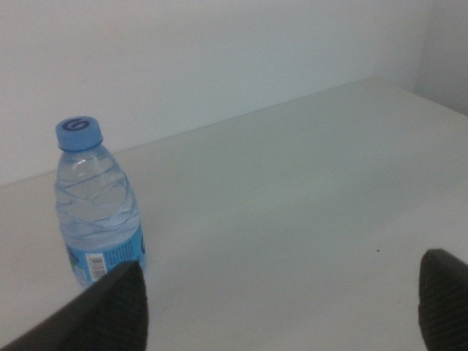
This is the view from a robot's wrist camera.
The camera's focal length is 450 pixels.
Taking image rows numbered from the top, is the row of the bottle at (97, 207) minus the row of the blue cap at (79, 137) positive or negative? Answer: Positive
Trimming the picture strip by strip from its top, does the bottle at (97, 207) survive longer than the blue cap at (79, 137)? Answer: Yes
